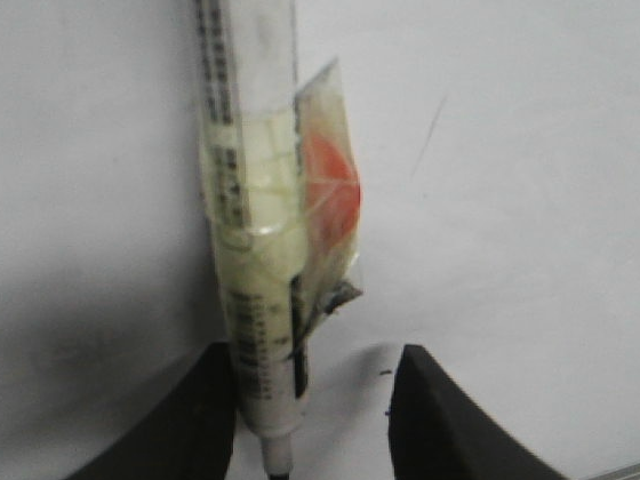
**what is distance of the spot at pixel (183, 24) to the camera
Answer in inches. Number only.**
3.8

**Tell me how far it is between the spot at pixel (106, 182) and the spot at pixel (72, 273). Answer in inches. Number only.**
0.9

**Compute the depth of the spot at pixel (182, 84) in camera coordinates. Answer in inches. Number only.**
4.0

